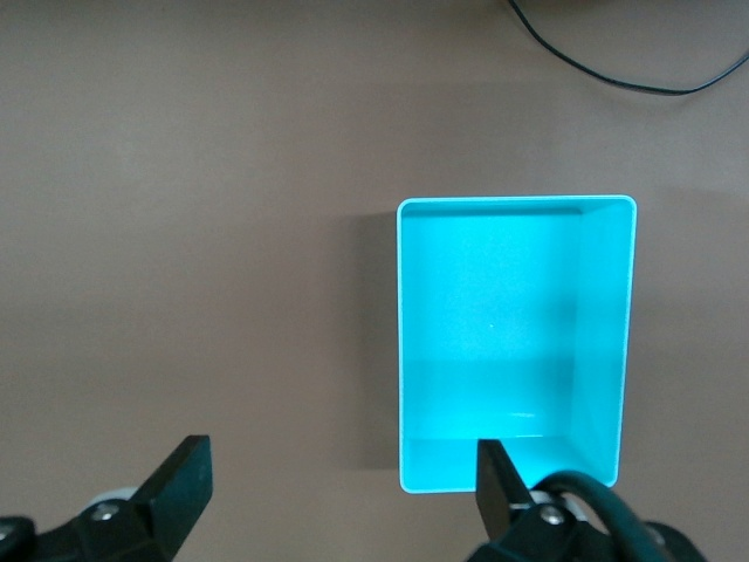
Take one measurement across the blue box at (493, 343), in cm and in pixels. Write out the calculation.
Real size ≈ 25.5 cm
Endpoints: (399, 345), (626, 342)
Apparent size = √((626 - 399)² + (345 - 342)²) = 227 px
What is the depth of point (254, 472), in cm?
60.0
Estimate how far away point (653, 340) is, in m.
0.574
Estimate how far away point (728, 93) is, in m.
0.530
